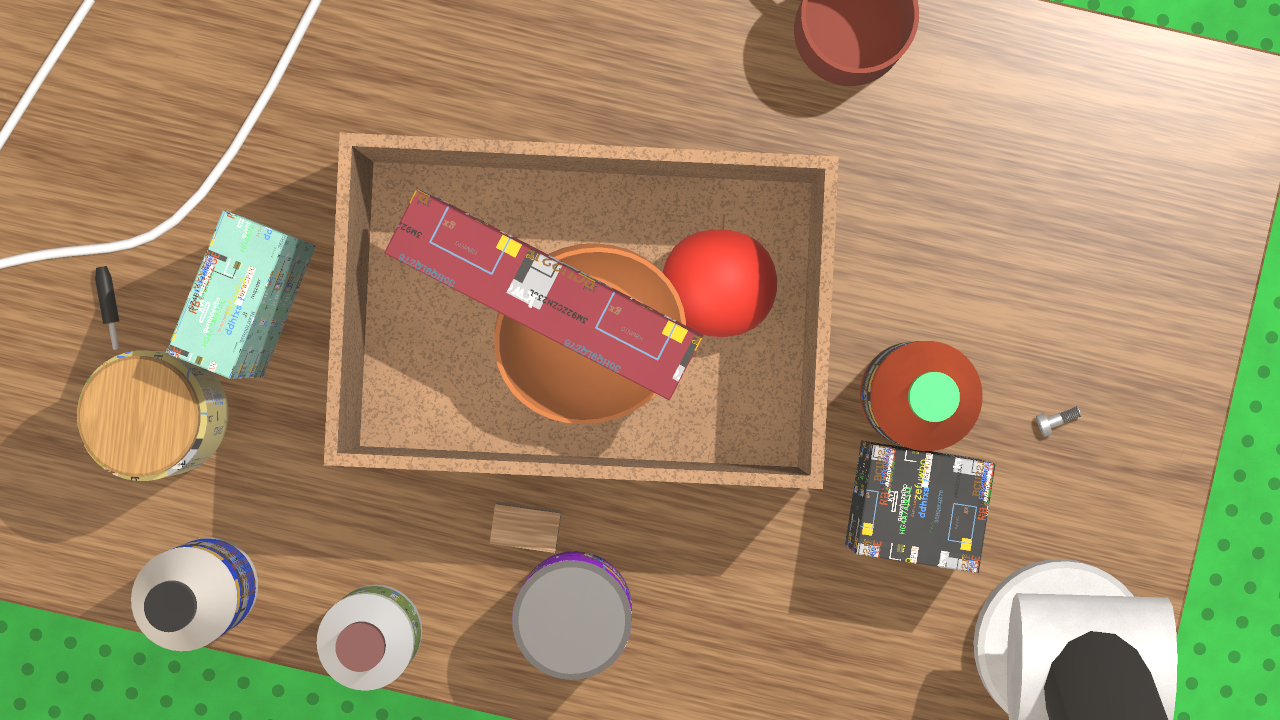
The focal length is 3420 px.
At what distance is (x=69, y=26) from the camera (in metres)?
2.215

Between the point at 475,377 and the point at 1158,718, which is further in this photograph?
the point at 475,377

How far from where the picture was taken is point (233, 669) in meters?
3.042

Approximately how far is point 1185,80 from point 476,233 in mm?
487

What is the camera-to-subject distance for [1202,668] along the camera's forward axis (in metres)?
3.042

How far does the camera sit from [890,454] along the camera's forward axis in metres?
2.103

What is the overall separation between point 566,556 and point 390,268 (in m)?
0.225

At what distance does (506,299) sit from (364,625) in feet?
0.716

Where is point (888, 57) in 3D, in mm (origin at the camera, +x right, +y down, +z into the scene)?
(161, -196, 2217)

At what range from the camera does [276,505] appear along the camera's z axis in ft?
7.288

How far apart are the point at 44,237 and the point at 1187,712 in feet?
4.140

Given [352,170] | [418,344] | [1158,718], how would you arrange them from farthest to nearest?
[418,344] → [352,170] → [1158,718]

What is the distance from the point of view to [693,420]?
2218 mm

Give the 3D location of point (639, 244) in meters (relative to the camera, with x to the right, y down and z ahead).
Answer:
(0.000, -0.075, 2.218)

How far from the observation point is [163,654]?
3042 millimetres

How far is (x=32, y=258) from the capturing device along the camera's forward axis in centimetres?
221.5
